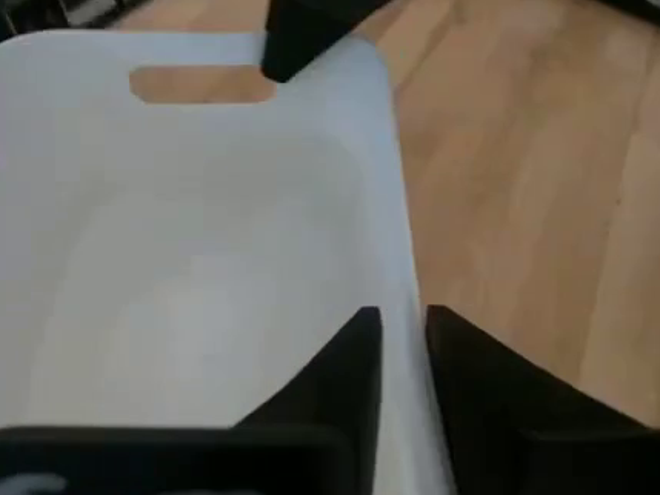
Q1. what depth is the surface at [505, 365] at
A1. 7.4 cm

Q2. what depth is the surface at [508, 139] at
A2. 37.4 cm

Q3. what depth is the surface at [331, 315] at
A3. 21.1 cm

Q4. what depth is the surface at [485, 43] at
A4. 44.4 cm

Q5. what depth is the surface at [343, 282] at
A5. 21.5 cm

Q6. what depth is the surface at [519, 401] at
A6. 6.2 cm

